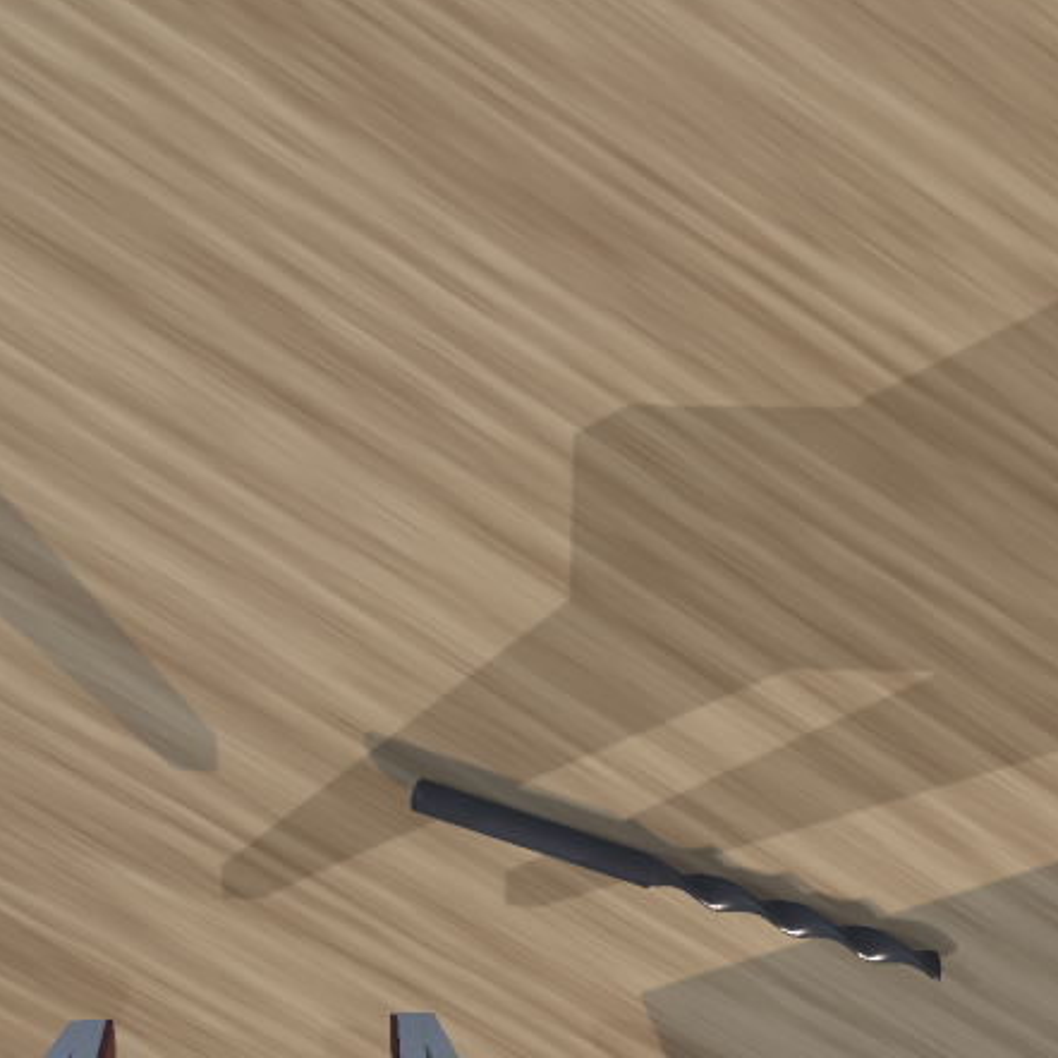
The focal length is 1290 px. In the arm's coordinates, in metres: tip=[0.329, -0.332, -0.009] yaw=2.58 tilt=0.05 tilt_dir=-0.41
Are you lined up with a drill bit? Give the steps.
Drill bit: pixel (654, 872)
Where the gripper would land: (267, 939)
Offset right in the picture ≈ 0.040 m
Offset up in the picture ≈ 0.011 m
Picture right, in the arm's axes = (cos(yaw), sin(yaw)) = (cos(2.58), sin(2.58)) = (-0.846, 0.533)
Picture up, in the arm's axes = (-sin(yaw), cos(yaw)) = (-0.533, -0.846)
Move = offset right * picture right + offset up * picture up = 0.040 * (-0.846, 0.533) + 0.011 * (-0.533, -0.846) = (-0.040, 0.012) m
Goal = tip + move = (0.329, -0.332) + (-0.040, 0.012) = (0.289, -0.320) m
Length of the move = sqrt((-0.040)^2 + 0.012^2) = 0.042 m
Lined up (within 0.02 m)? 0.042 >= 0.02, so no
